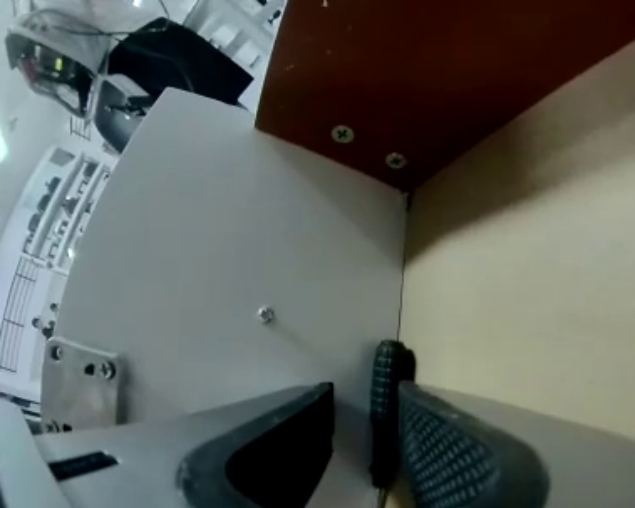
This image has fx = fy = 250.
What distance is there between the surface at [351, 62] and the screwdriver at [391, 394]?
1. 0.151 m 2. 0.061 m 3. 0.039 m 4. 0.096 m
1.
What distance is there between the surface at [300, 114] and the surface at [176, 401]?
1. 0.187 m 2. 0.132 m
2.
What distance is there between the surface at [498, 297] and the surface at [330, 39]?
1. 0.180 m 2. 0.112 m
2.
